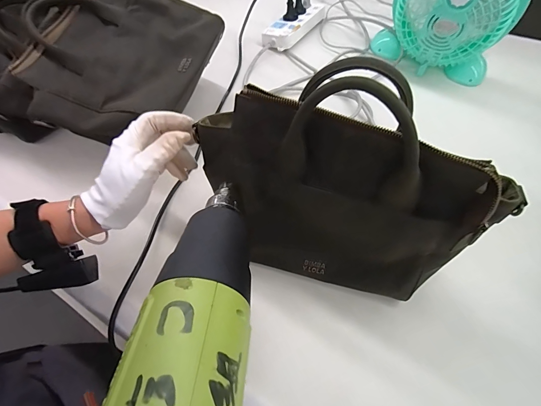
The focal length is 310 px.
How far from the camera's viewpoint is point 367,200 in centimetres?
30.1

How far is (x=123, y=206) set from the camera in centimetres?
31.6

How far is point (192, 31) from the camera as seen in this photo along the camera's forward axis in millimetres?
489

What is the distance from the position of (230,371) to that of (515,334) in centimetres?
36.0

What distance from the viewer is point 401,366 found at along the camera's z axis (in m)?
0.336

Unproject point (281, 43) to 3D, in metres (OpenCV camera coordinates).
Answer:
(0.024, -0.344, 0.677)

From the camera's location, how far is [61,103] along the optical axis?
422 mm

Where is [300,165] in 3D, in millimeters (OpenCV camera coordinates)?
(29, -37, 306)

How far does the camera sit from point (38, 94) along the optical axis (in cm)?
41.8

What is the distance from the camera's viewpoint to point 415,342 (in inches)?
13.76

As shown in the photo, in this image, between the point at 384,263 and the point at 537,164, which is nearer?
the point at 384,263

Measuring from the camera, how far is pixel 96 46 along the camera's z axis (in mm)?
463

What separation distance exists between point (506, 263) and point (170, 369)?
0.433 metres

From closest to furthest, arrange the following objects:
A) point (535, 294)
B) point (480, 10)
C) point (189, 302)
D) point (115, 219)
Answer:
point (189, 302) < point (115, 219) < point (535, 294) < point (480, 10)

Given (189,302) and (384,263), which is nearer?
(189,302)

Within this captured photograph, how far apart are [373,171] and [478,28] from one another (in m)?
0.476

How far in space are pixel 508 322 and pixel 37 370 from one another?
0.547 metres

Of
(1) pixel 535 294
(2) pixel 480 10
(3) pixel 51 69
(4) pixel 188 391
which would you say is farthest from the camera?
(2) pixel 480 10

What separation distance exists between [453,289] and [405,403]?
0.488 feet

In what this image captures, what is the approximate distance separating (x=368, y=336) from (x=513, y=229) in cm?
25.1

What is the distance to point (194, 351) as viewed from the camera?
167 mm

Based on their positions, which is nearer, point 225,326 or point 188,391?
point 188,391

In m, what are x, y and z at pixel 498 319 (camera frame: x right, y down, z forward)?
(0.269, 0.137, 0.369)
